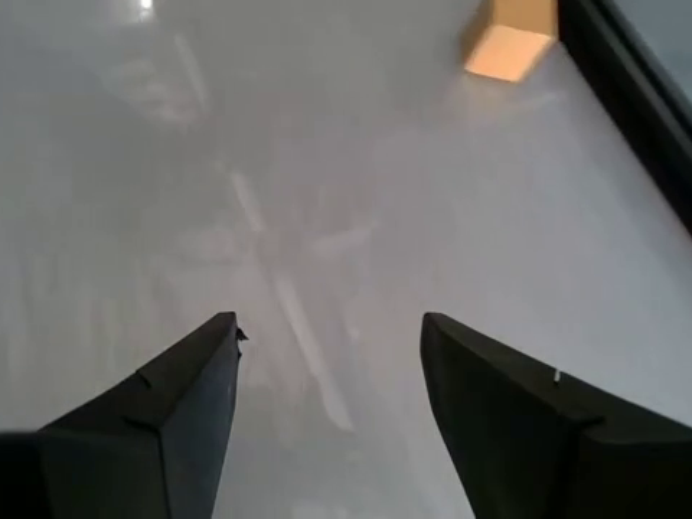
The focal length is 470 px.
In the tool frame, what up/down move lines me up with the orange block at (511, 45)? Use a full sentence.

For the arm to point straight at the orange block at (511, 45), its up/down shift in gripper coordinates is 7.3 cm up.

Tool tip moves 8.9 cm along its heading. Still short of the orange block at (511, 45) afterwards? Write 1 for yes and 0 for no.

1

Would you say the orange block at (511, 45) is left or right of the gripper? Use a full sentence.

Relative to my fingers, the orange block at (511, 45) is on my right.

